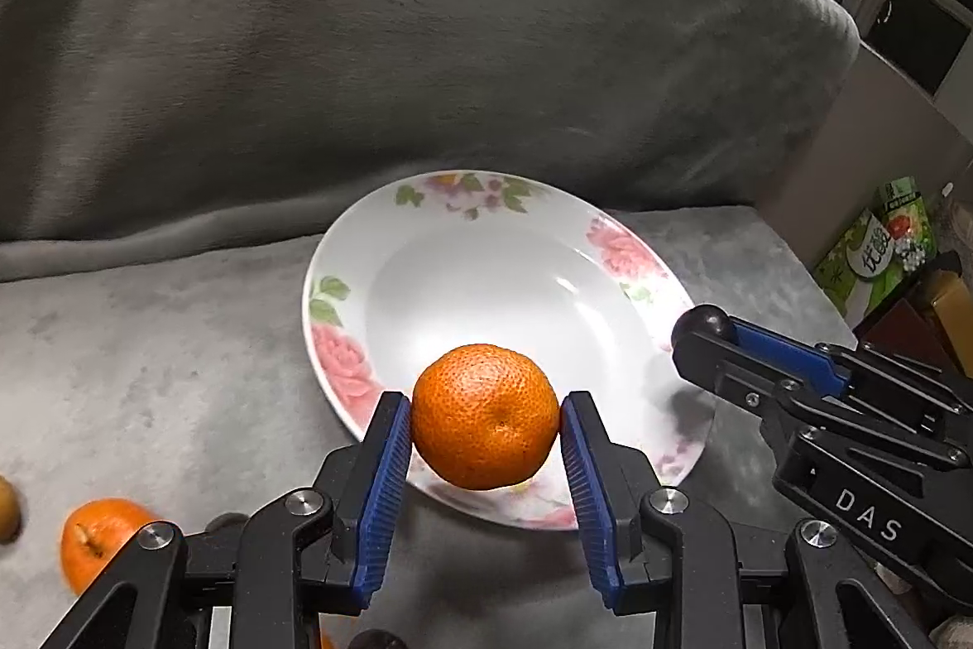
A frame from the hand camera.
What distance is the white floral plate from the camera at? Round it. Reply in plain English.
Around 23 cm.

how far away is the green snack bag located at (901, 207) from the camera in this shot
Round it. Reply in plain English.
About 53 cm.

